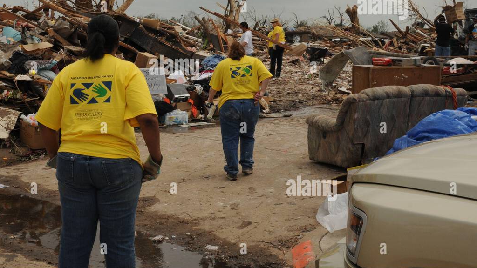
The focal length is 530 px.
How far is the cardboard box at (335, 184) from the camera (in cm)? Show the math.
Edge pixels: (325, 185), (347, 185)
Physical size ≈ 24.9 cm
Size in pixels = 347 - 325 = 22 px
Depth = focal length · physical size / size in pixels = 530 · 24.9 / 22 = 599.9 cm
